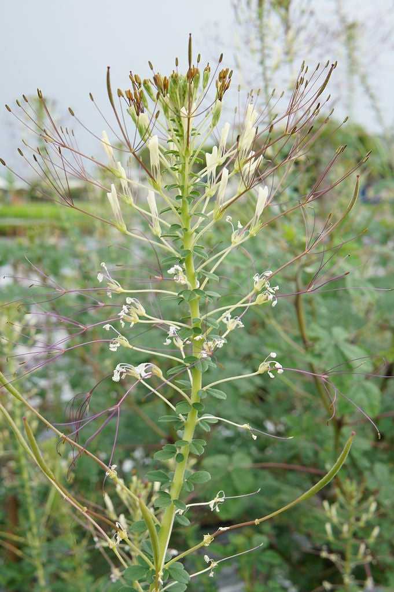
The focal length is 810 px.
which is bigger between the white flower seen at [247, 131] and the elongated seed pod seen at [318, 484]
Reply in plain English. bigger is the elongated seed pod
The white flower seen at [247, 131] to the green stem seen at [194, 371], how far in centimetres? Reply in plain English. approx 11.9 centimeters
Estimate the distance between the camera and the green stem seen at [194, 371]. [centimetres] Reply in plain English. Roughly 39.7 centimeters.
